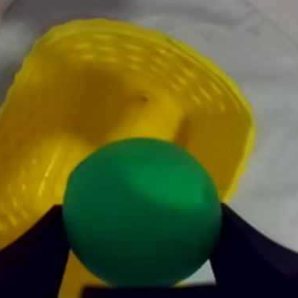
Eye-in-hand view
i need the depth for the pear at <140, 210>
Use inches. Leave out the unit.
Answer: 4.2
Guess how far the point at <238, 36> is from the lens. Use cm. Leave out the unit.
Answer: 36.0
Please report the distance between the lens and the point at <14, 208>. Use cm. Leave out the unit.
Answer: 27.5
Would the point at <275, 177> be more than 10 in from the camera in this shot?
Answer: yep
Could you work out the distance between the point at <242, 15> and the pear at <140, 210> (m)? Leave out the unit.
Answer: 0.347
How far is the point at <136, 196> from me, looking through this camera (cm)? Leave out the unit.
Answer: 10.8
